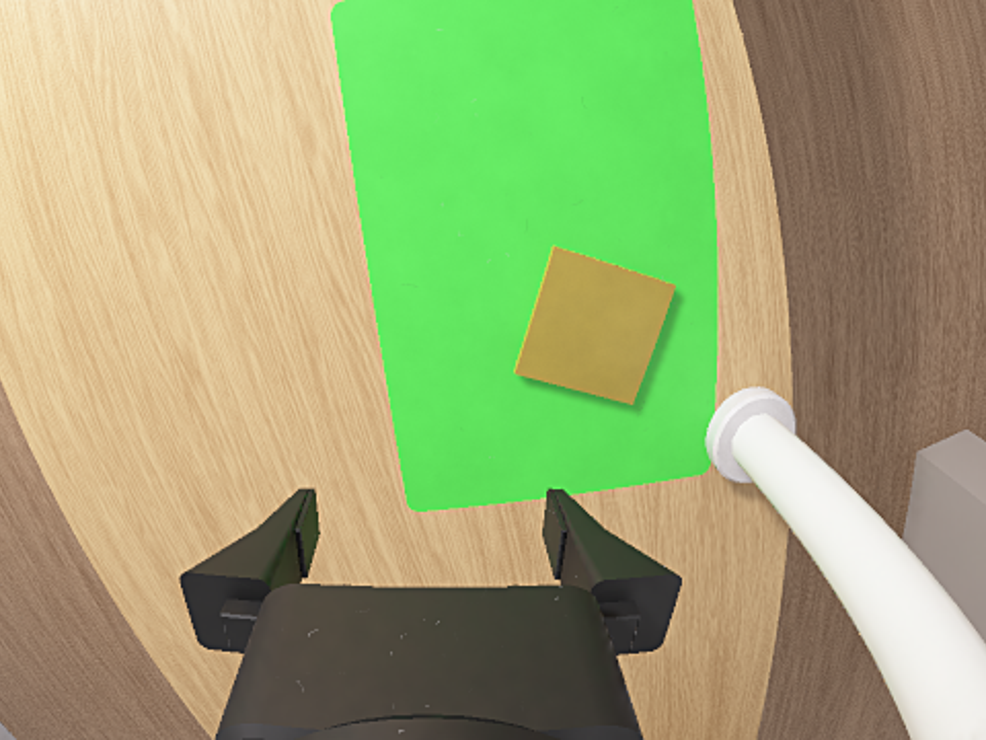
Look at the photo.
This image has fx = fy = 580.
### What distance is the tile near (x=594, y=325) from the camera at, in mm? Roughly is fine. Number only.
448

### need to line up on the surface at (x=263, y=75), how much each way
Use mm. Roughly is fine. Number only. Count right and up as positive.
[-130, 178]

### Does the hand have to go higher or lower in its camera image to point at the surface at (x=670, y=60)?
up

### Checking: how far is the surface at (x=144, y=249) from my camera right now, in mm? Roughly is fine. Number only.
450

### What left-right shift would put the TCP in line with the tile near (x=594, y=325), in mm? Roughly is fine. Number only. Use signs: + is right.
130

